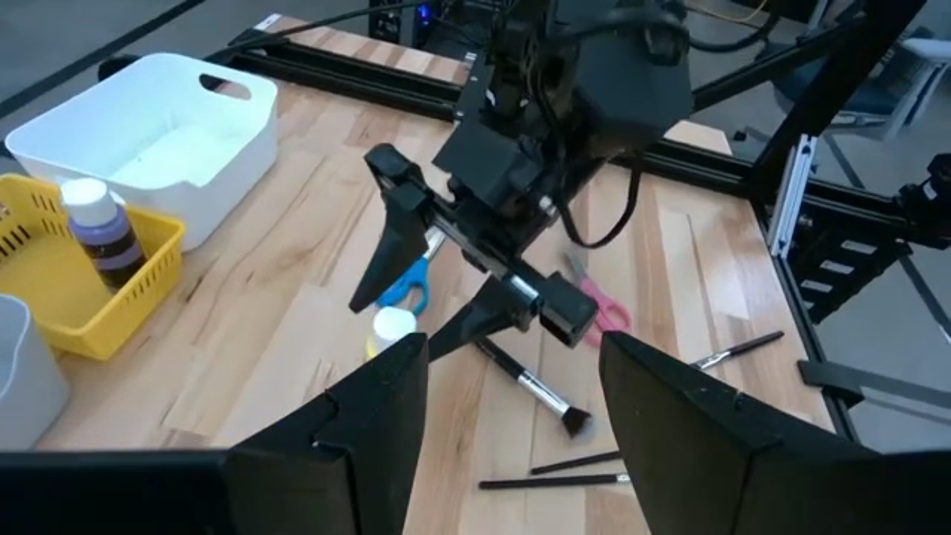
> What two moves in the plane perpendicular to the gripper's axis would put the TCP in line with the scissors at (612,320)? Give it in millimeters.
Shift 118 millimeters to the right and 146 millimeters down.
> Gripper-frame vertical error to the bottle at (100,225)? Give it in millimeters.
The up/down move of the end effector in its own frame that lines it up with the bottle at (100,225) is 27 millimeters down.
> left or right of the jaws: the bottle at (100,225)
Looks like left.
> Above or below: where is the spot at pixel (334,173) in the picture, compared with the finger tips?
The spot at pixel (334,173) appears above the finger tips in the picture.
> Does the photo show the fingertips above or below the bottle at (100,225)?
In the photo, the fingertips are below the bottle at (100,225).
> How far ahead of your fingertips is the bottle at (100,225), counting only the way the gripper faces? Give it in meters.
The bottle at (100,225) is 0.224 meters ahead.
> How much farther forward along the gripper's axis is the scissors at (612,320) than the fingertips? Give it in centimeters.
About 32.4 centimeters.
